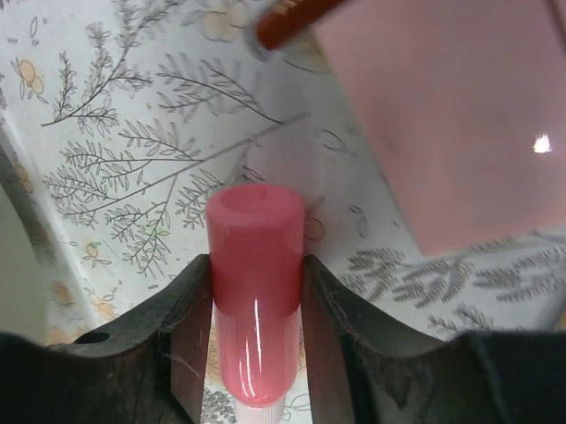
Estimate how far from the lens the surface at (414, 155) is. Answer in centimeters.
roughly 11.0 cm

How much distance separates the camera from the pink square compact located at (466, 118) (centimeters)?
roughly 10.1 cm

Of the glossy pink tube located at (254, 295) and the surface at (350, 367), is the latter farther from the camera?
no

